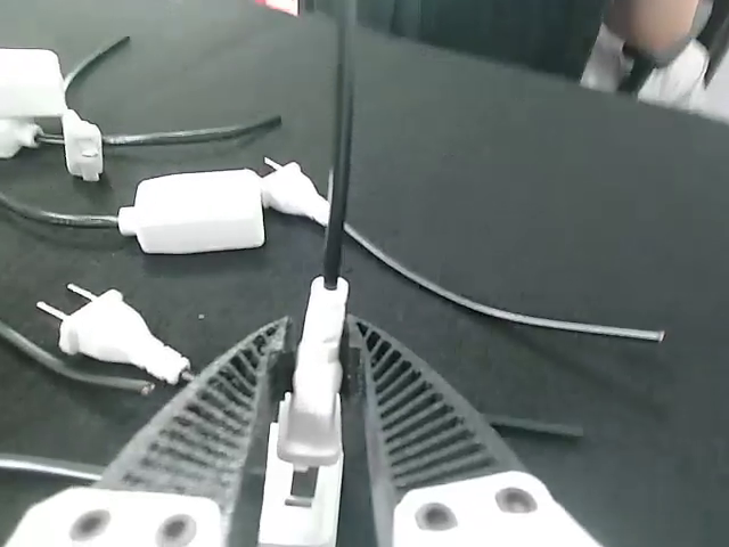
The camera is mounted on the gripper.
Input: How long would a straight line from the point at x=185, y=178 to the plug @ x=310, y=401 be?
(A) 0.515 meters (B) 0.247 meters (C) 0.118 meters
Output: (C)
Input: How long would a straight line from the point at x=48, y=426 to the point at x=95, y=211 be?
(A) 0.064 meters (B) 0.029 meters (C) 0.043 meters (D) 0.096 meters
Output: (D)
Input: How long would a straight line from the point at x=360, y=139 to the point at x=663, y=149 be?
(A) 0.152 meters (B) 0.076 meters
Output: (A)
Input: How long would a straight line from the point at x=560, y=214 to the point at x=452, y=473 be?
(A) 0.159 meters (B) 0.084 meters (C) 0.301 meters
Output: (A)
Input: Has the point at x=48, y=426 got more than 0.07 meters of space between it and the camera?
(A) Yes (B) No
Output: (A)
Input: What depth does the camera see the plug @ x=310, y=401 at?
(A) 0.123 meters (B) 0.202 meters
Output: (A)
